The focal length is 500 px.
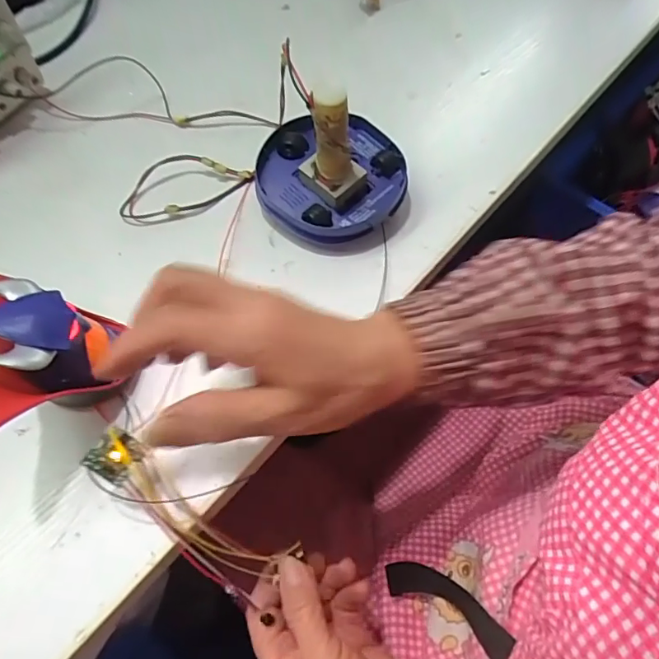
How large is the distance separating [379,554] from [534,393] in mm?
209

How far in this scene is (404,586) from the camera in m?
0.36

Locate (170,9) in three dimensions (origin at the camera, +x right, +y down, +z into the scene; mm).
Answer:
(-187, -378, 592)

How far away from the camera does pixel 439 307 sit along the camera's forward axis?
0.840ft

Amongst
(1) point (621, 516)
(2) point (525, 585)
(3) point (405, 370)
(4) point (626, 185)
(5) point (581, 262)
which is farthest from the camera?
(4) point (626, 185)

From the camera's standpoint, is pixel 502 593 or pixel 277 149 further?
pixel 277 149

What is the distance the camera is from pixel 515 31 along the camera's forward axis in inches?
26.37

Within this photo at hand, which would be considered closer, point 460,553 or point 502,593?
point 502,593

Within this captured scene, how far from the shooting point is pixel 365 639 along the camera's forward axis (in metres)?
0.32

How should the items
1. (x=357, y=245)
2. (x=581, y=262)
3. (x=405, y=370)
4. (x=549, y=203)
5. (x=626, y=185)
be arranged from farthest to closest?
(x=626, y=185)
(x=549, y=203)
(x=357, y=245)
(x=581, y=262)
(x=405, y=370)

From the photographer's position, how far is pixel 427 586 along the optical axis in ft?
1.16

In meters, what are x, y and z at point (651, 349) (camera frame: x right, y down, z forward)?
(0.179, 0.011, 0.280)

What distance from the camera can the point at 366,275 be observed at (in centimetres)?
35.8

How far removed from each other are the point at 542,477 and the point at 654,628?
0.19 meters

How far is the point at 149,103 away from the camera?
458 mm

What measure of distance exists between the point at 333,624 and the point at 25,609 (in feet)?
0.58

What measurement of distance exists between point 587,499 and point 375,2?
51.0cm

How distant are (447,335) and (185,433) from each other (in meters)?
0.13

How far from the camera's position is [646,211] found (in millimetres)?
615

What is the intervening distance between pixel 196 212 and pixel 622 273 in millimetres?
289

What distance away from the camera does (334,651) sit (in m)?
0.27

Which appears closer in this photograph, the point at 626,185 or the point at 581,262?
the point at 581,262

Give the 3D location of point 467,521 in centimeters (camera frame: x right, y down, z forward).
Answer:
(10.6, 14.7, 38.5)
